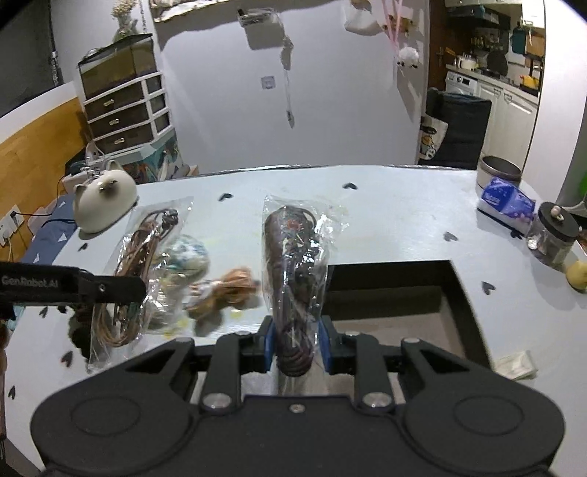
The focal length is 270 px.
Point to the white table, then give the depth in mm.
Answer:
(385, 227), 439 mm

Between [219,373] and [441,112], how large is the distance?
1.375 metres

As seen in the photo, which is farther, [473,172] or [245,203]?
[473,172]

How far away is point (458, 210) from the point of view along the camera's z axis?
18.12 inches

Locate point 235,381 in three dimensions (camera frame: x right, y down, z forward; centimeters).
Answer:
(-1.6, 3.2, 6.4)

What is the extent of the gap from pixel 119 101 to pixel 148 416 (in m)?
1.192

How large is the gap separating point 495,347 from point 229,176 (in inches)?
24.34

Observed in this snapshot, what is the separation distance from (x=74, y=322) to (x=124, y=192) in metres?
0.324

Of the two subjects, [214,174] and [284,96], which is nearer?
[214,174]

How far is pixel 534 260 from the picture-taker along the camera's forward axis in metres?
0.350

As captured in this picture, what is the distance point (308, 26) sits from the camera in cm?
78.9

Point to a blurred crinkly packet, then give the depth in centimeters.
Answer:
(183, 257), 36.9 centimeters

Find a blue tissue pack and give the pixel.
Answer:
(507, 201)

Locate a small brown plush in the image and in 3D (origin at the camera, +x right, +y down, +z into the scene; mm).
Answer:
(227, 290), at (-93, 45, 341)

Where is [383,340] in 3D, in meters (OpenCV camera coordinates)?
(0.095, 0.097, 0.291)

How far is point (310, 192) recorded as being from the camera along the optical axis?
0.530 m

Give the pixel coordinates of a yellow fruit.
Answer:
(578,275)

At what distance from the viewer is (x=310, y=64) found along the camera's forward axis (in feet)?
2.972

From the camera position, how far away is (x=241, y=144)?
1167 mm

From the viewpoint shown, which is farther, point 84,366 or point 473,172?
point 473,172

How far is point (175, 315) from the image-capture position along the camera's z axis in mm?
338

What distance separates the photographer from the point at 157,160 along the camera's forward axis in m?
0.985

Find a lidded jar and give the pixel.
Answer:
[555, 235]
